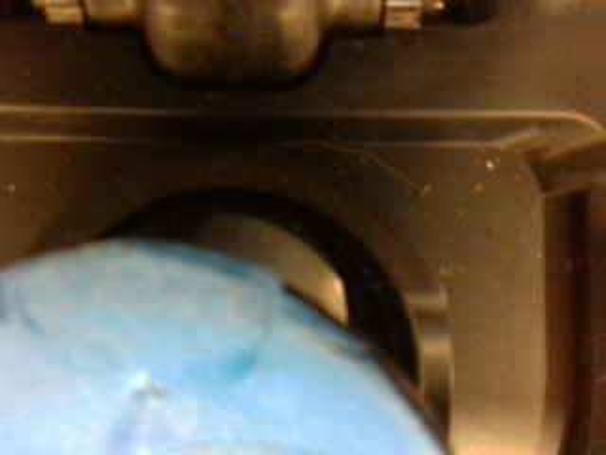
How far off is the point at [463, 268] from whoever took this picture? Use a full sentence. The estimated depth of the point at [463, 268] from the camera is 82 millimetres.
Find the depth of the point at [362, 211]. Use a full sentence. The point at [362, 211] has a depth from the camera of 74 millimetres.
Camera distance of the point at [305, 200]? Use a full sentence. From where the picture was taken, the point at [305, 200] is about 74 millimetres away.
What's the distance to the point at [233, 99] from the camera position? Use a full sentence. In this image, the depth of the point at [233, 99] is roughly 75 millimetres.
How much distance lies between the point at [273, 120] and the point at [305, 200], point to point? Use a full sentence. A straight line from the point at [273, 120] to the point at [305, 200] would be 12 millimetres long.
